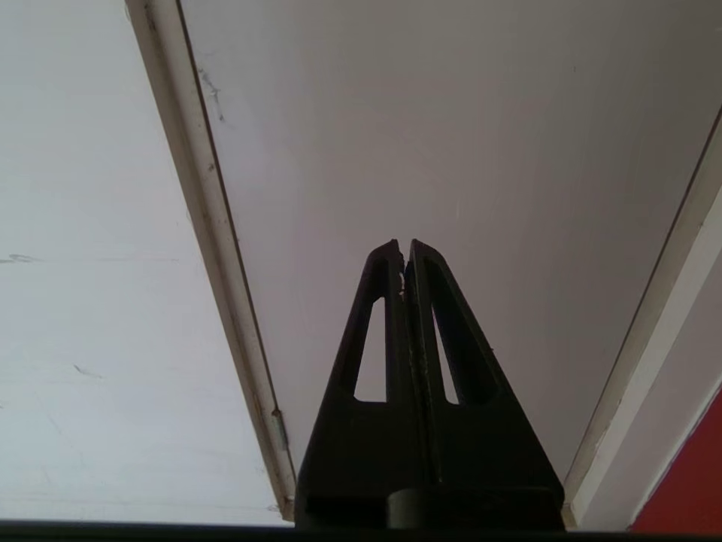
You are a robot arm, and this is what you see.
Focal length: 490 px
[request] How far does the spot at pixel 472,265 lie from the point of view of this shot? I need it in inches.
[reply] 23.9 inches
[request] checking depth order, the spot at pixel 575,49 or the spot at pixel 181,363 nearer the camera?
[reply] The spot at pixel 575,49
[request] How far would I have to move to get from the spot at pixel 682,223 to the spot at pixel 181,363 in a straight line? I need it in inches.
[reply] 26.3 inches
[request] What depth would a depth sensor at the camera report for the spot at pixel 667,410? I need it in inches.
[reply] 27.7 inches
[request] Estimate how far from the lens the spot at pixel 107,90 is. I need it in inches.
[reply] 18.2 inches
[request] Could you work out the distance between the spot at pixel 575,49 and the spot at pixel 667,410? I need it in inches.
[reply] 21.1 inches
